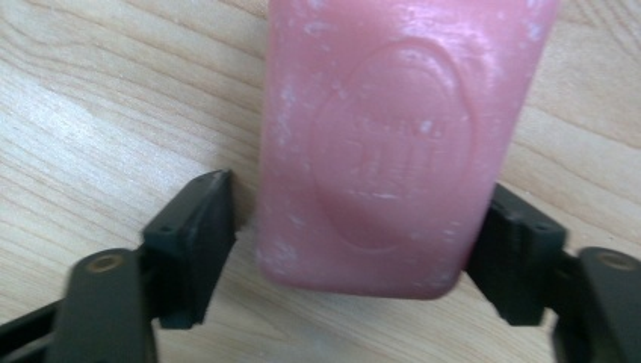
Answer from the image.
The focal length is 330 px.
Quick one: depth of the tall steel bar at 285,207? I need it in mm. not in frame
